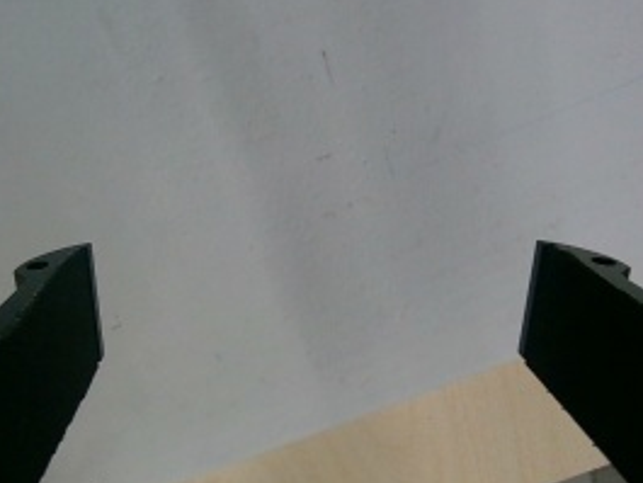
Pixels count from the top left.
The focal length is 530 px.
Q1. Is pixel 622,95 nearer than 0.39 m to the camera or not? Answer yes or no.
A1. yes

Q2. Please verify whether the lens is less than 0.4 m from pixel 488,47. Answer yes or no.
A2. yes

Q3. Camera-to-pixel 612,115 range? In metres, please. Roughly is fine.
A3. around 0.26 m

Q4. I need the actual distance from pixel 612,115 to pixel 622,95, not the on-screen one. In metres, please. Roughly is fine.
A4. around 0.01 m

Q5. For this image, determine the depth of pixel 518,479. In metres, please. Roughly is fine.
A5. around 0.36 m

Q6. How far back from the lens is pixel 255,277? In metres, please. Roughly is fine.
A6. around 0.26 m

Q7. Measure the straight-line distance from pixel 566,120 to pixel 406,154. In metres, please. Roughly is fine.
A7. around 0.08 m

